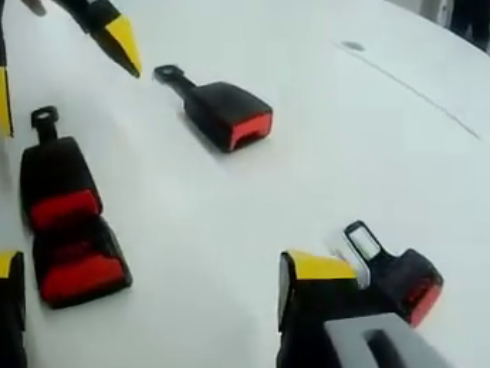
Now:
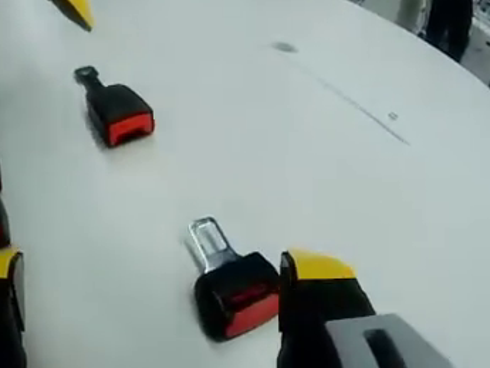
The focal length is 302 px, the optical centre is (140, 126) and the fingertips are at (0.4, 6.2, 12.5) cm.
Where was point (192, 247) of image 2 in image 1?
[346, 254]
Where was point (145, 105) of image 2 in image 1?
[263, 105]
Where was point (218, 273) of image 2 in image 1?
[382, 276]
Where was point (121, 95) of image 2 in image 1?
[233, 94]
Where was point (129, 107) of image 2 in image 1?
[248, 107]
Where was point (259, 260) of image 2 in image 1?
[416, 258]
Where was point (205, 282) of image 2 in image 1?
[374, 286]
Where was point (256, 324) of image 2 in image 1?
[419, 321]
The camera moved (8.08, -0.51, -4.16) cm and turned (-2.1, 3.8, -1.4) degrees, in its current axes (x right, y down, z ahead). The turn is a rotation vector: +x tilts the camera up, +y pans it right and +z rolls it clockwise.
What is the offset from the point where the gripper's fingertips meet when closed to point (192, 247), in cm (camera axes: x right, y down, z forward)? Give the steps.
Match in image 1: (346, 254)
Lens distortion: too large to triangulate
Depth by eye: about 20.1 cm
Right of the camera: about 3.7 cm
Down from the camera: about 8.7 cm
From the fingertips = (right, down, depth) - fingertips = (3.7, 8.7, 20.1) - (0.4, 6.2, 12.5) = (3.3, 2.5, 7.6) cm
Between the fingers? no
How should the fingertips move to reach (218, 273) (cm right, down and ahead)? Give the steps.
Match in image 1: (382, 276)
Lens distortion: too large to triangulate
Depth by eye: about 15.9 cm
Right of the camera: about 4.6 cm
Down from the camera: about 8.7 cm
From the fingertips = (right, down, depth) - fingertips = (4.6, 8.7, 15.9) - (0.4, 6.2, 12.5) = (4.2, 2.5, 3.4) cm
Between the fingers? no
